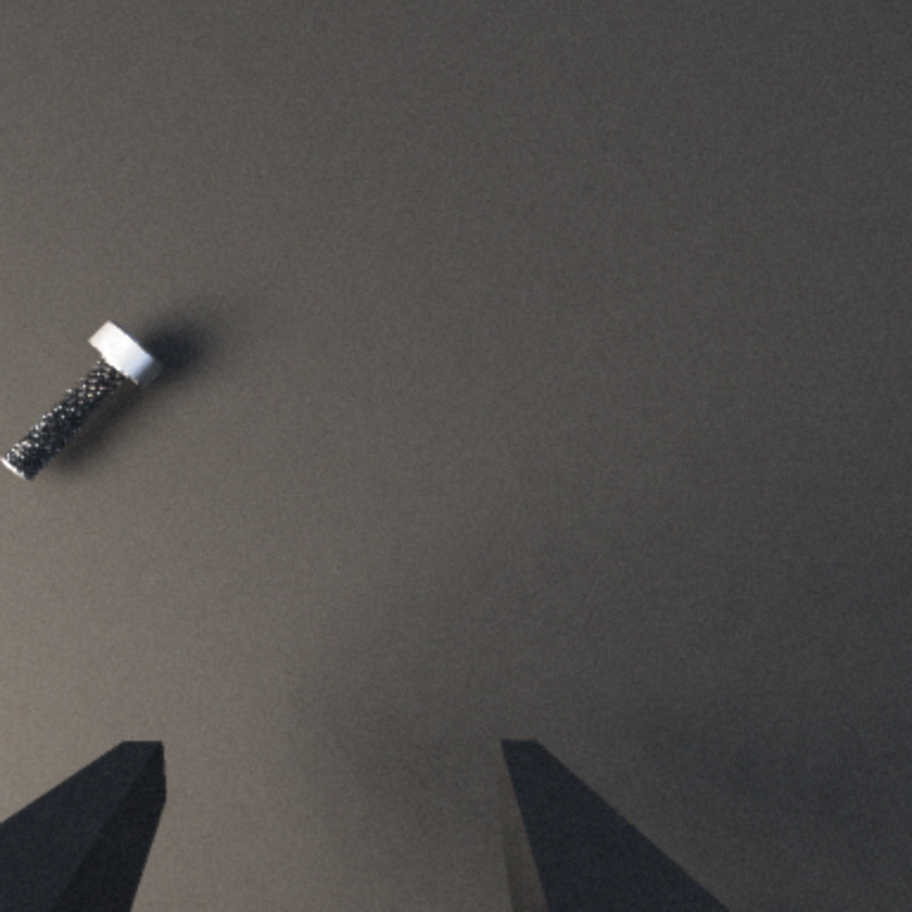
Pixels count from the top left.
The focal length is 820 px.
Operator: Measure the gap from the fingertips to the bolt. Use cm. No need to be exact.
Robot: 9 cm
Operator: Along the approach vector, what's the offset from the TCP to pixel 625,1 (cm)? No need to be exact.
Robot: 11 cm
Operator: Advance the TCP 1.6 cm along its approach direction: would it remain short of pixel 91,654?
Robot: Yep
Operator: Given the wrist camera frame, should the end effector be moved up or down to point directly at pixel 625,1?
Robot: Up
Operator: In order to align with pixel 91,654, should the arm translate left or right?
Robot: Left
